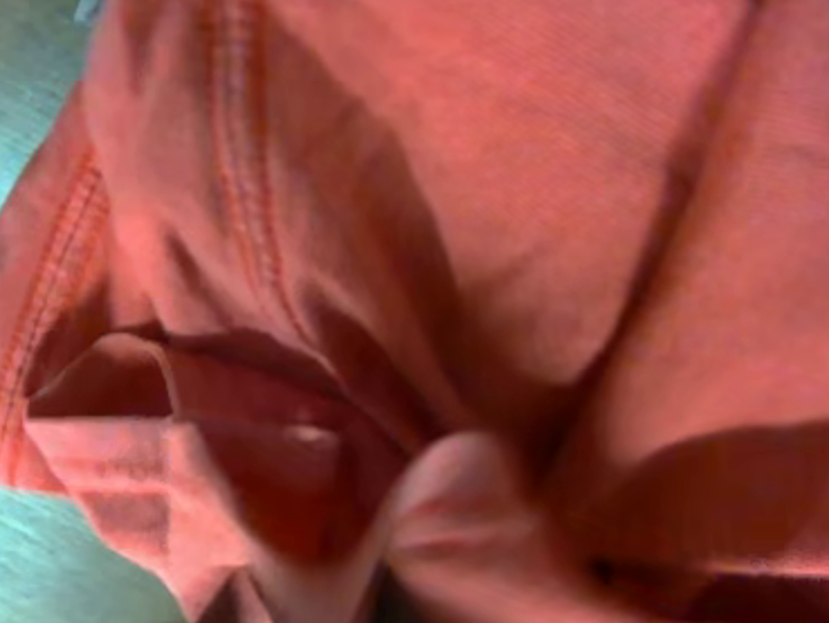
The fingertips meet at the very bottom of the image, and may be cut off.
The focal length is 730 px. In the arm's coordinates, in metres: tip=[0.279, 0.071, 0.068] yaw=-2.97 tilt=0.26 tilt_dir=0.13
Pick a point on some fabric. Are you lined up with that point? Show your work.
Fabric: at (499, 293)
Where the gripper would land: (381, 421)
Error right in the image ~ 0.019 m
Error up in the image ~ 0.021 m
Image right, in the arm's axes = (cos(yaw), sin(yaw)) = (cos(-2.97), sin(-2.97)) = (-0.985, -0.171)
Image up, in the arm's axes = (-sin(yaw), cos(yaw)) = (0.171, -0.985)
Move = error right * image right + error up * image up = 0.019 * (-0.985, -0.171) + 0.021 * (0.171, -0.985) = (-0.015, -0.024) m
Target = tip + move = (0.279, 0.071) + (-0.015, -0.024) = (0.264, 0.047) m
Length of the move = sqrt((-0.015)**2 + (-0.024)**2) = 0.028 m
Lined up (within 0.02 m)? 0.028 >= 0.02, so no
